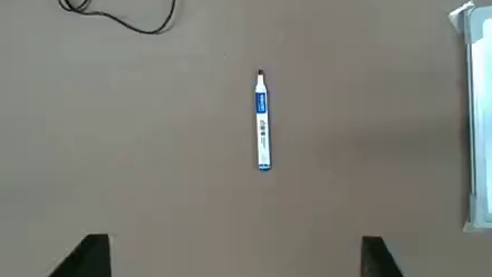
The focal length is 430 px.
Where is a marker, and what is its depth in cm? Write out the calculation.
Position in the image: (260, 94)
Opposite edges: (260, 70), (264, 170)
Apparent size = sqrt((264 - 260)**2 + (170 - 70)**2) = 100 px
Actual size ~ 13.6 cm
Depth = focal length * actual size / apparent size = 430 * 13.6 / 100 = 58.5 cm
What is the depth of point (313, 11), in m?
0.575
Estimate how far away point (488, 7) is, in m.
0.548
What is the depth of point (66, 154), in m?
0.614
